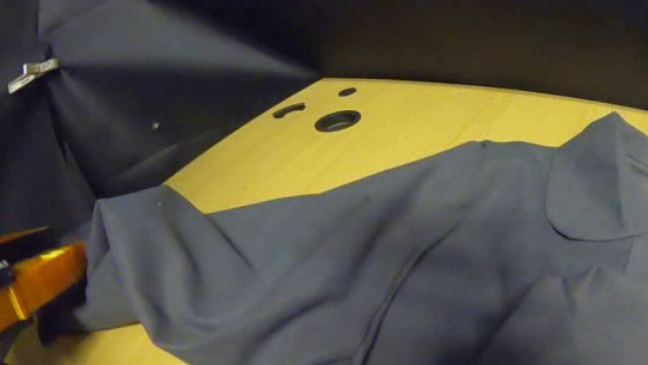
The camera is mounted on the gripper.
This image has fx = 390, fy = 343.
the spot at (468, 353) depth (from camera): 0.16 m
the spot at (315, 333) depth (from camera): 0.19 m
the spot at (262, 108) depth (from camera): 0.62 m
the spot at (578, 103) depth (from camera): 0.35 m
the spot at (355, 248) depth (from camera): 0.23 m
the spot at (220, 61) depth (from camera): 0.57 m
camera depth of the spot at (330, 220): 0.26 m
